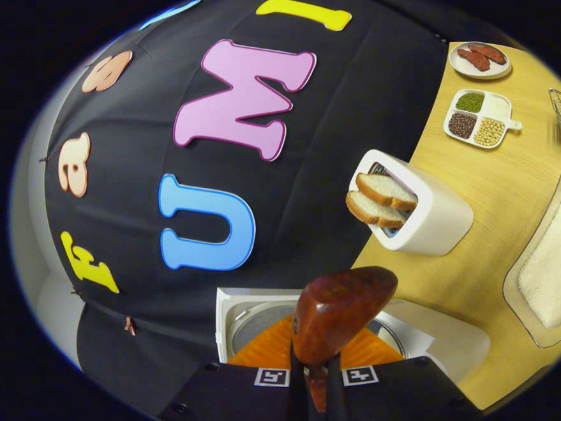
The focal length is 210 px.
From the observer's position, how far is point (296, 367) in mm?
66

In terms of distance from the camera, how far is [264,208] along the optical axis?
538mm

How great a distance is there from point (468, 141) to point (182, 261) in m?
0.823

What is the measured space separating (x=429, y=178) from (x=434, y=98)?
17.00 inches

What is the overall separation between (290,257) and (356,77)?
62.0 cm

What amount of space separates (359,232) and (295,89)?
0.507 m

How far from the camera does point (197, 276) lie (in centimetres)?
60.7

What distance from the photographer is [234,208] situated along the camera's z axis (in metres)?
0.523

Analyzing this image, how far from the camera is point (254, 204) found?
53.1cm

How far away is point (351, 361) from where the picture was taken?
6.6cm

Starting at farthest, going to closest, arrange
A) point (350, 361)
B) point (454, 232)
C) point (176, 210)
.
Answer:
point (176, 210)
point (454, 232)
point (350, 361)

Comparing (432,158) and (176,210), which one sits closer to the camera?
(432,158)

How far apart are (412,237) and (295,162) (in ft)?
1.146

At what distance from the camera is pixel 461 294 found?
0.745ft

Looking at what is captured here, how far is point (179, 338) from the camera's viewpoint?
0.655 meters

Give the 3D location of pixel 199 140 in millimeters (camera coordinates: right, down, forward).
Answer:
(-207, -196, 451)

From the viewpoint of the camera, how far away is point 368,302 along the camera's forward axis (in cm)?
6.3

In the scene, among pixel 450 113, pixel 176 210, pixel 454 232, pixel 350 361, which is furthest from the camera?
pixel 176 210

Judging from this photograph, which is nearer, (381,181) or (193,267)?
(381,181)

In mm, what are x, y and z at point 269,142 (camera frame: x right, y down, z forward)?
(-32, -187, 471)

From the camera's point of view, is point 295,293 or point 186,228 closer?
point 295,293

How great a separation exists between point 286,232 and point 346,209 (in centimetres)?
19.0

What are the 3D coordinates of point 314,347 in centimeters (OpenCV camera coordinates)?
(1.2, 6.7, 6.8)
